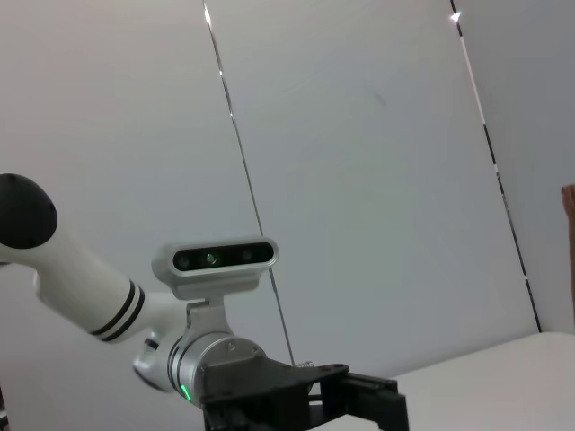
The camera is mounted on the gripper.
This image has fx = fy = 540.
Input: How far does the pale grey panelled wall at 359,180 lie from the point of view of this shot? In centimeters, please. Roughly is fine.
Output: That's 86 centimeters.
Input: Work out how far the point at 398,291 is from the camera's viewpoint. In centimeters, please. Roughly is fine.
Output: Depth: 86 centimeters.
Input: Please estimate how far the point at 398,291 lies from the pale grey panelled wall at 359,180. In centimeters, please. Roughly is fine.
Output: Roughly 19 centimeters in a straight line.
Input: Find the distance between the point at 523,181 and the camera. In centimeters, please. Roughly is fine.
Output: The point at 523,181 sits about 84 centimeters away.
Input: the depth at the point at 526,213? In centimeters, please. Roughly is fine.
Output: That's 85 centimeters.
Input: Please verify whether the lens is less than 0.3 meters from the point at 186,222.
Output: no
